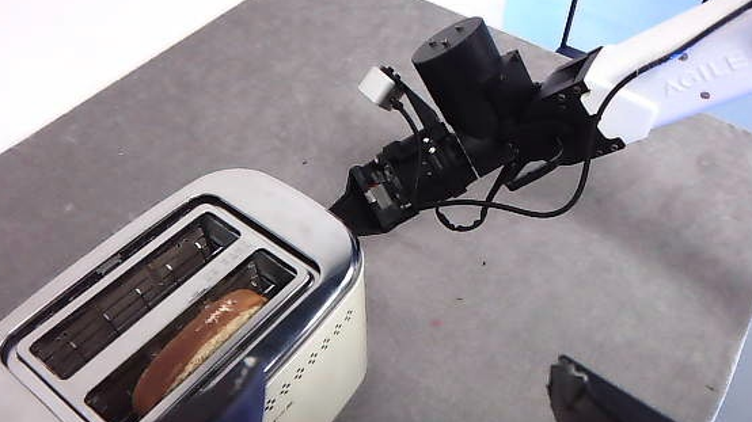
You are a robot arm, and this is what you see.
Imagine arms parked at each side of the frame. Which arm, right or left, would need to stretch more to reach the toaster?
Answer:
Right
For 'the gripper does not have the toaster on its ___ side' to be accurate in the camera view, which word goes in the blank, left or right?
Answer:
Right
